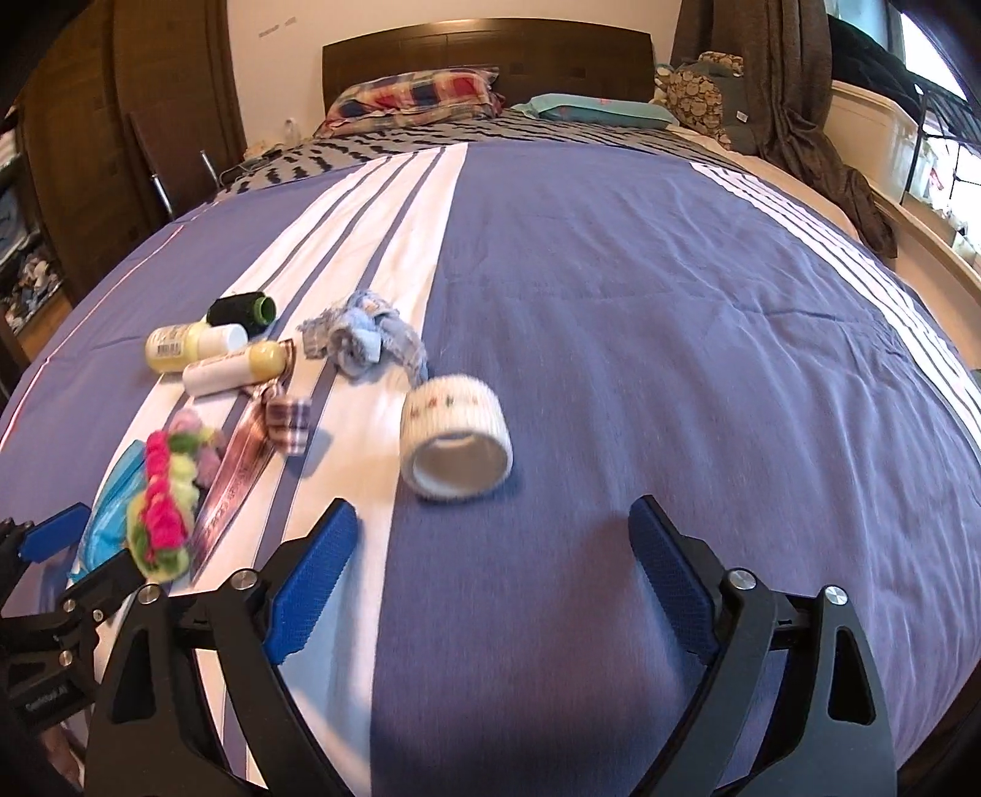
[request] In image terms, which way, left or right, should the gripper shift to go from the tape roll at (458, 455) over to the yellow bottle at (257, 363)?
[reply] left
[request] Viewing this photo upside down, on which side of the yellow bottle at (257, 363) does the tape roll at (458, 455) appear: right or left?
[reply] left
